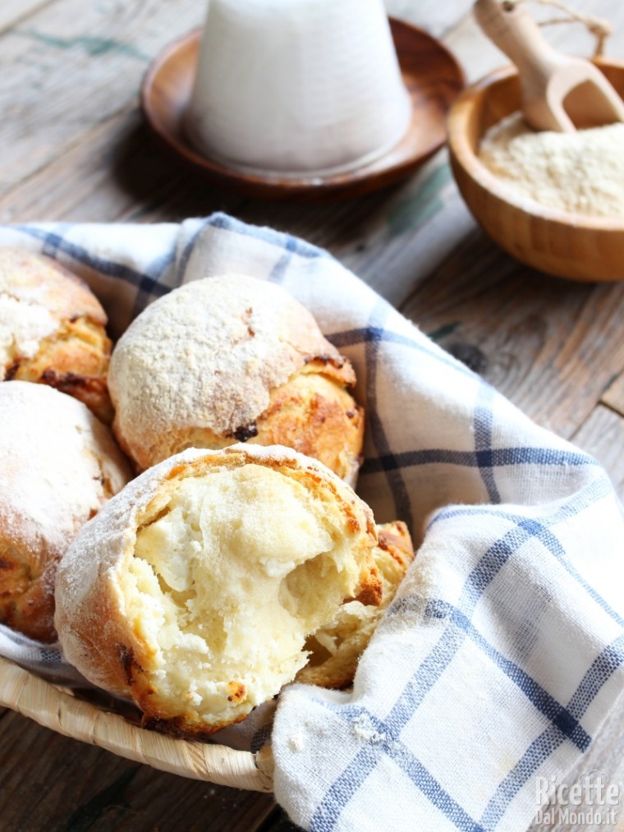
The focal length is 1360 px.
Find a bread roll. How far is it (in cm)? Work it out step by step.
Position in the image: (212, 581)
Edge pixels: (77, 666), (352, 492)
Size in the image = √((352 − 77)² + (666 − 492)²) = 325 px
Actual size ≈ 9.2 cm
Depth = focal length × actual size / size in the image = 1360 × 9.2 / 325 = 38.5 cm
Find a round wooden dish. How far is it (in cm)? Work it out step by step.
Position in the image: (383, 172)
Edge pixels: (149, 124), (446, 114)
Size in the image = √((446 − 149)² + (124 − 114)²) = 297 px
Actual size ≈ 14.6 cm
Depth = focal length × actual size / size in the image = 1360 × 14.6 / 297 = 66.9 cm
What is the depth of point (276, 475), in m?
0.392
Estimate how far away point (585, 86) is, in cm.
61.7
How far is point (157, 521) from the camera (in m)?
0.392
